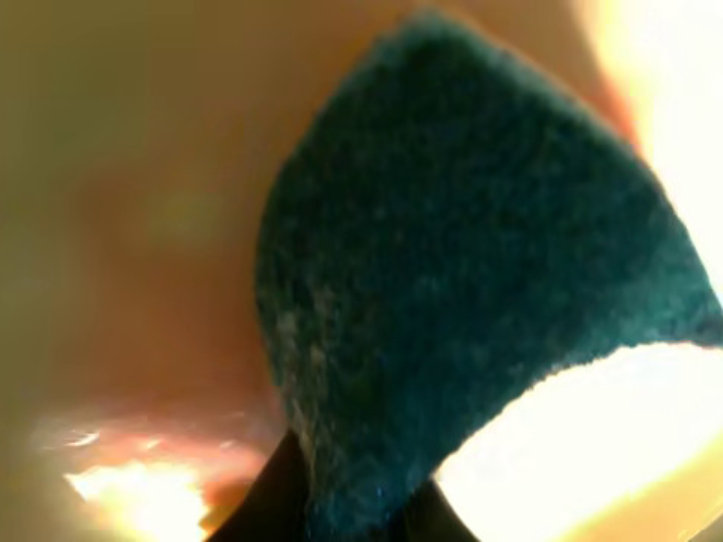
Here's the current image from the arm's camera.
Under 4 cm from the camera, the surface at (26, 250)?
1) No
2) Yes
1) No
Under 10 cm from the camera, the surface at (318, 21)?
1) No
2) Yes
2) Yes
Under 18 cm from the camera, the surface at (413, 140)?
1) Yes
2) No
1) Yes
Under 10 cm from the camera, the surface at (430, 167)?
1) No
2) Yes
2) Yes
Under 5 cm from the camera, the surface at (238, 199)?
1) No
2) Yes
1) No
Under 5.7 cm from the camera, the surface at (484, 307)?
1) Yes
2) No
2) No
